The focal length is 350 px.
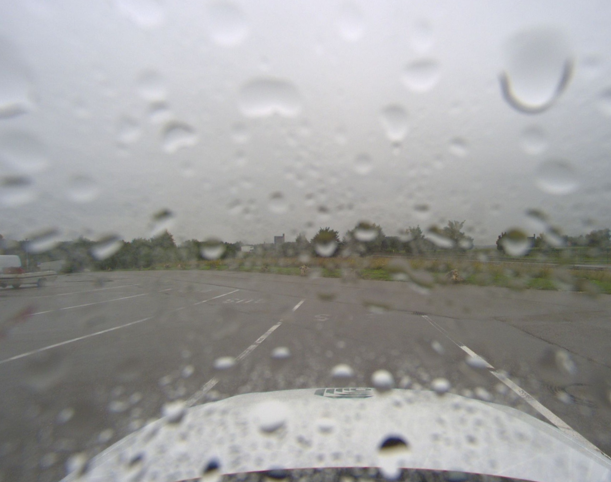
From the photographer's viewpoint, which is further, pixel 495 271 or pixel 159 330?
pixel 495 271

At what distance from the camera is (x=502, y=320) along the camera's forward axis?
24.3 ft

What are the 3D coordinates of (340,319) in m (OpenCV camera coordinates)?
(0.92, 1.91, 8.45)

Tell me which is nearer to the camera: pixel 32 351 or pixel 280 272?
pixel 32 351

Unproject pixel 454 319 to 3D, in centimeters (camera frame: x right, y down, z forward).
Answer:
(352, 184, 779)

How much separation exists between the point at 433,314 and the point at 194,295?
9.82 meters

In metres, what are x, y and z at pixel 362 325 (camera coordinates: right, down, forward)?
(1.29, 1.86, 7.55)

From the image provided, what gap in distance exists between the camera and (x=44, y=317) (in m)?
9.90

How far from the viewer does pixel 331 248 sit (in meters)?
75.4

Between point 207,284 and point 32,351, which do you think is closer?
point 32,351

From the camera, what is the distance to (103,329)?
787cm

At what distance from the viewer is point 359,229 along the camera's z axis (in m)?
57.6

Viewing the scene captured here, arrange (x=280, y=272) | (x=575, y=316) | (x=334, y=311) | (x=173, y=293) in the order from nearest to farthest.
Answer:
1. (x=575, y=316)
2. (x=334, y=311)
3. (x=173, y=293)
4. (x=280, y=272)

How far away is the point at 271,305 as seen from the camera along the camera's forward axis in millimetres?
11283

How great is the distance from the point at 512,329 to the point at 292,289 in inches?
421

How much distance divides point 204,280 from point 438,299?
16.7 m

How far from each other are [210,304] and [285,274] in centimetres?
1344

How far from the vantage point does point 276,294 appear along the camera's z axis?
14463 mm

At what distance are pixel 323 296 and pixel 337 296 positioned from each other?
23.4 inches

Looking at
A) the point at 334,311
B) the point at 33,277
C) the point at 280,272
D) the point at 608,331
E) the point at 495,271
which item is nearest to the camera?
the point at 608,331

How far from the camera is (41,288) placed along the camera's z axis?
19.9 metres

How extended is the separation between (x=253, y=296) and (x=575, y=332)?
36.1 feet

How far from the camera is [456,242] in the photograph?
6341 centimetres
